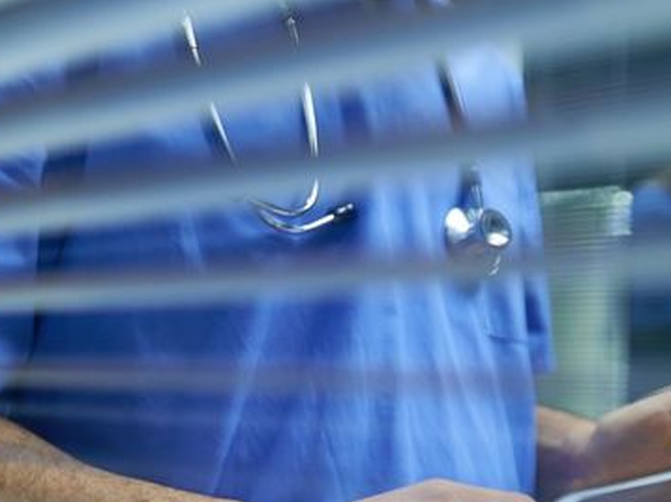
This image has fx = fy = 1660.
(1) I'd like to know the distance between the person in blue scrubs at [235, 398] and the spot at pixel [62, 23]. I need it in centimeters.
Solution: 21.4 cm
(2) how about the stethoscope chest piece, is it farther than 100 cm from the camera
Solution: no
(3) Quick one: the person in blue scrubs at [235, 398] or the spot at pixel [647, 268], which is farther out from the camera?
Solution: the person in blue scrubs at [235, 398]
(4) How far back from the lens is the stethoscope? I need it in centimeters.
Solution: 83.0 cm
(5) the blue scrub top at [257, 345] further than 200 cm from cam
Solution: no
